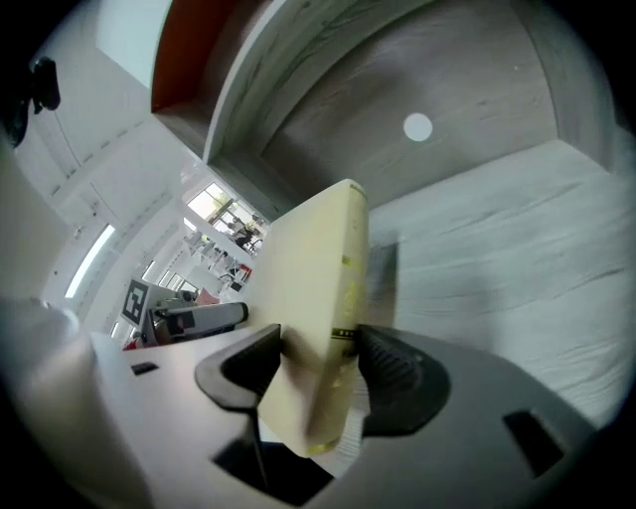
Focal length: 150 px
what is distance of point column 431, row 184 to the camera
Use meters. 0.247 meters
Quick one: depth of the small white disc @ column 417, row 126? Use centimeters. 18.0 centimeters
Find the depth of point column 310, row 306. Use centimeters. 9.5 centimeters
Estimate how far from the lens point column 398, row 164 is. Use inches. 9.7 inches
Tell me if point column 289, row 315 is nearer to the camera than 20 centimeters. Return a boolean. true
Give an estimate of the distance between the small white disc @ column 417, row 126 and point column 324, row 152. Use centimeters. 18.3 centimeters
